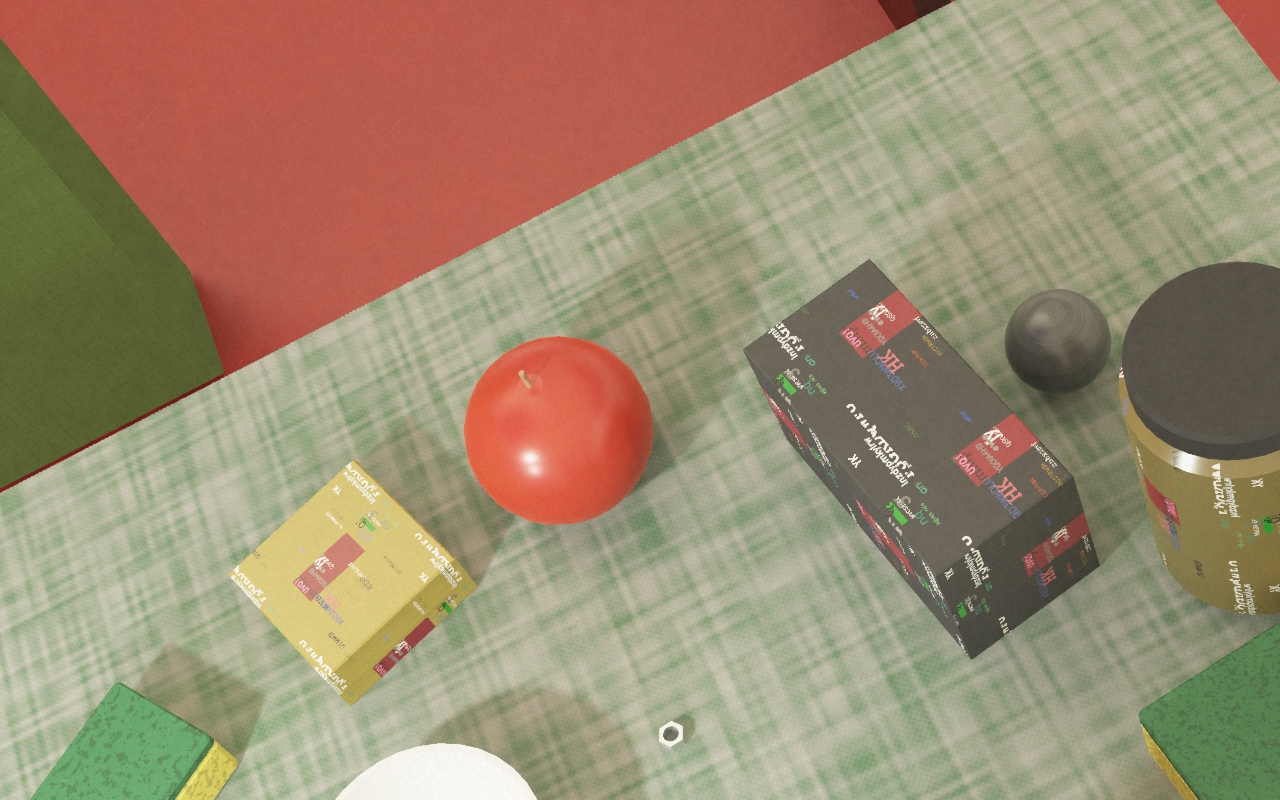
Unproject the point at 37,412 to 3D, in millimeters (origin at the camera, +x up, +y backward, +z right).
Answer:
(-11, -2041, -531)

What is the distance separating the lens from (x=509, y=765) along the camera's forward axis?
89.6cm

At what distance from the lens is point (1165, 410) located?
78.4 centimetres

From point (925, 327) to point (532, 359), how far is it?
164 mm

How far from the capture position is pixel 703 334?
1.02 m

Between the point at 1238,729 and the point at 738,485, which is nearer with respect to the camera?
the point at 1238,729

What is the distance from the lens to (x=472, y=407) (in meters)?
0.96

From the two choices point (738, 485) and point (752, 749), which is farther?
point (738, 485)

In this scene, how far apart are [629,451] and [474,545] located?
0.10m

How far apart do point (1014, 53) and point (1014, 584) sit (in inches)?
11.27

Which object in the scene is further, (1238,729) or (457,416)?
(457,416)

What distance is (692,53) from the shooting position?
2.13 meters

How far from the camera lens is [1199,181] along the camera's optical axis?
0.99 meters

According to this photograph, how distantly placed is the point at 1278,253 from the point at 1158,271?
4.9 cm

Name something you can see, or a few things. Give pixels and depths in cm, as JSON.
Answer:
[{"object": "nut", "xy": [667, 731], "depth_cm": 92.4}, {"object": "ball", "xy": [1057, 341], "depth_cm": 92.0}]

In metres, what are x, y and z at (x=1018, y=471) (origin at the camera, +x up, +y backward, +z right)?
(-0.026, -0.855, 0.140)

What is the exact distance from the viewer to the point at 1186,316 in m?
0.80

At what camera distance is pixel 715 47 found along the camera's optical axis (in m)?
2.12
